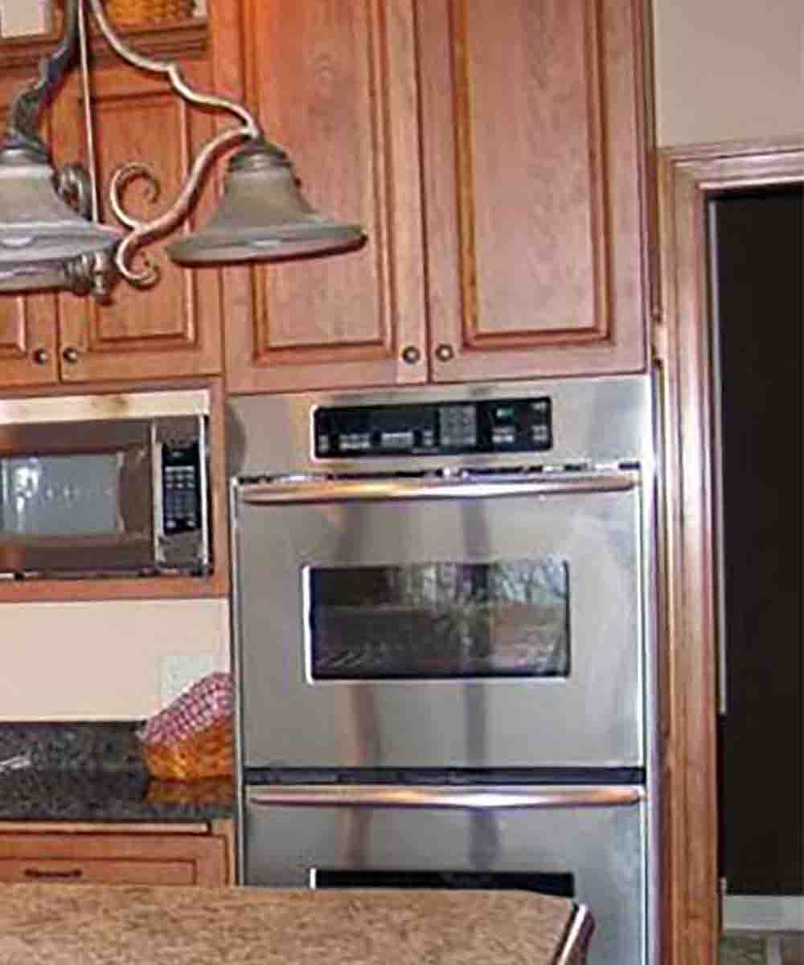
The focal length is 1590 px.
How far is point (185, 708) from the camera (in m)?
3.27
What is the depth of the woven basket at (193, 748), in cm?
323.6
